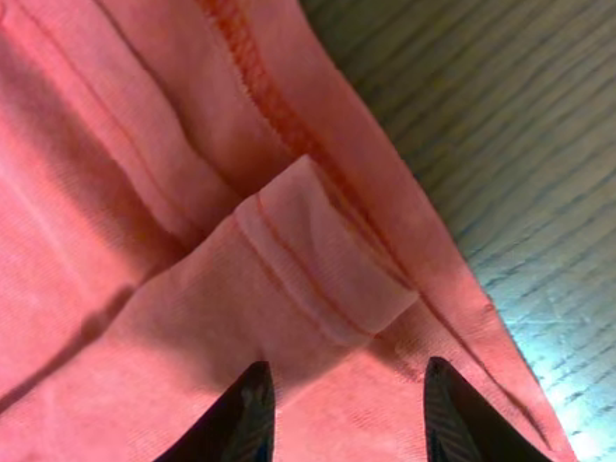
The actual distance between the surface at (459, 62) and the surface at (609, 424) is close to 92 millimetres.
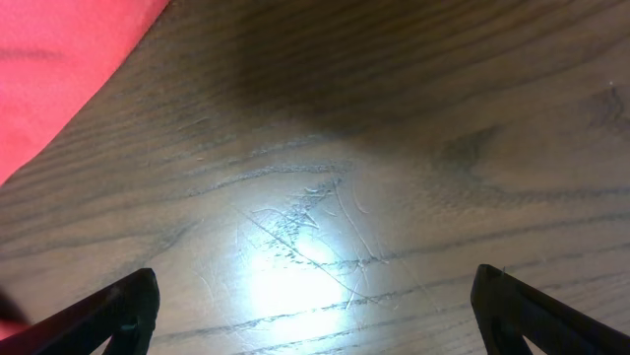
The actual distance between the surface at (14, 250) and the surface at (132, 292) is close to 143 millimetres.
